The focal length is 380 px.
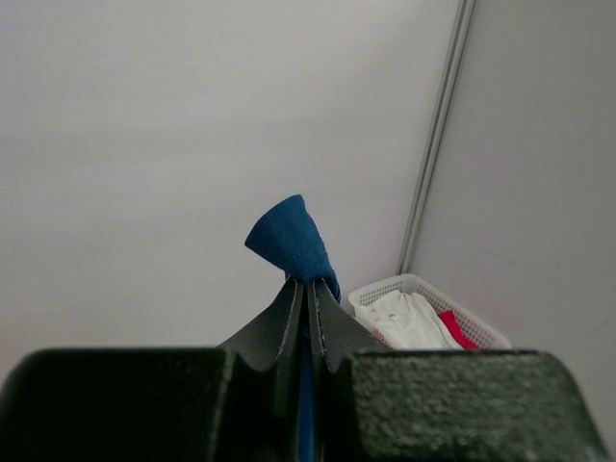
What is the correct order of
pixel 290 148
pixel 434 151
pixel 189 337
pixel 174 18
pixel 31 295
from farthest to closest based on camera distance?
pixel 434 151, pixel 189 337, pixel 290 148, pixel 31 295, pixel 174 18

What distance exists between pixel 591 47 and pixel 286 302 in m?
0.834

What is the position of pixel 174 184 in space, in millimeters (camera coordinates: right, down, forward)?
(-233, -91, 648)

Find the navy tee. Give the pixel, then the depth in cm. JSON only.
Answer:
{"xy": [289, 236], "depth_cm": 14.0}

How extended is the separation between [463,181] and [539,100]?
241 millimetres

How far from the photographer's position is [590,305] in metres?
0.743

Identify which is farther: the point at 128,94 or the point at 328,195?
the point at 328,195

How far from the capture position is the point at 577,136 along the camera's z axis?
70.8 cm

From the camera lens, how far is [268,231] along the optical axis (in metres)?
0.141

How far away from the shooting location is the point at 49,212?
56.1 cm

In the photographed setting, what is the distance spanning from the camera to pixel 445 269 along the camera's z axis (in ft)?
3.396

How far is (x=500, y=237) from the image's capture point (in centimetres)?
88.0

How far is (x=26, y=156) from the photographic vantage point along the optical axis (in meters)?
0.515

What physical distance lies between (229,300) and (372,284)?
0.414 meters

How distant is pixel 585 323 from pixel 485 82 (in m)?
0.554

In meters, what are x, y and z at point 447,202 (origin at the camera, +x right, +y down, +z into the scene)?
(0.358, -0.090, 0.986)

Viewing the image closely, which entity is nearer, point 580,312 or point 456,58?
point 580,312

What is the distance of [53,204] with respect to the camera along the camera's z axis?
56.0 centimetres
